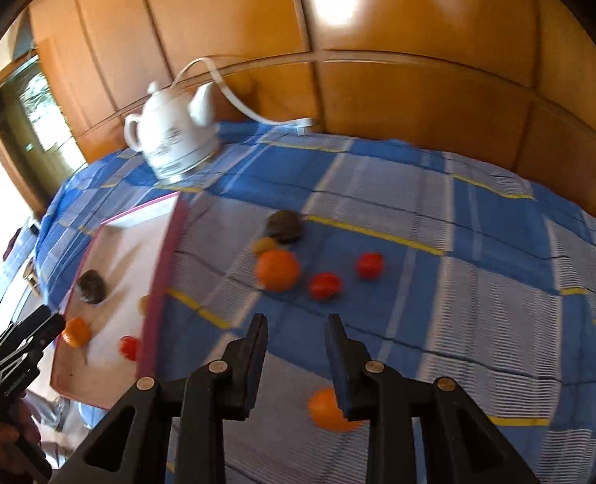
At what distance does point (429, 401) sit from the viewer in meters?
0.058

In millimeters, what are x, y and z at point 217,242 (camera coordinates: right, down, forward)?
(-97, 0, 282)

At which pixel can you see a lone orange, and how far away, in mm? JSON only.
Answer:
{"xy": [329, 411], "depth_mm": 131}

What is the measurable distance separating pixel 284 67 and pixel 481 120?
0.363m

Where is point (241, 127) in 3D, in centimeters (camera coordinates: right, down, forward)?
(-12.8, -26.4, 50.3)

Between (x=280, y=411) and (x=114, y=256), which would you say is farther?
(x=114, y=256)

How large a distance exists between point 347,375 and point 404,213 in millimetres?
241

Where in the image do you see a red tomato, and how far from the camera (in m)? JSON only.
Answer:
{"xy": [129, 347], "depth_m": 0.179}

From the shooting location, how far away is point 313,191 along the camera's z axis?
1.050 ft

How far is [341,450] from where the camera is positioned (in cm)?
12.9

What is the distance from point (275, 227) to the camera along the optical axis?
0.846ft

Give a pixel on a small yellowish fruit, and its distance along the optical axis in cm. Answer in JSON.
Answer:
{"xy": [263, 244], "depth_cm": 24.3}

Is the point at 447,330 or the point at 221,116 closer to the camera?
the point at 447,330

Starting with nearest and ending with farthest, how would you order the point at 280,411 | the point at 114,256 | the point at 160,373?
1. the point at 280,411
2. the point at 160,373
3. the point at 114,256

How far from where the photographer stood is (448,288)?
20.1 cm

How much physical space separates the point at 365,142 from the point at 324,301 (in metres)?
0.296

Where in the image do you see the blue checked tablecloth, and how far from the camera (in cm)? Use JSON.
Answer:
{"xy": [479, 296], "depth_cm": 18.8}

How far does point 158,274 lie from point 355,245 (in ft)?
0.710

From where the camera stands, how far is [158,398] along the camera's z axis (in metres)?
0.058

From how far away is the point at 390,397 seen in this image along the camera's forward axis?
0.059m

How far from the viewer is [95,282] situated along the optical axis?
24.5 centimetres

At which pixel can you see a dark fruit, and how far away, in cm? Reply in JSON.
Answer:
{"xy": [284, 227], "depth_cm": 25.7}
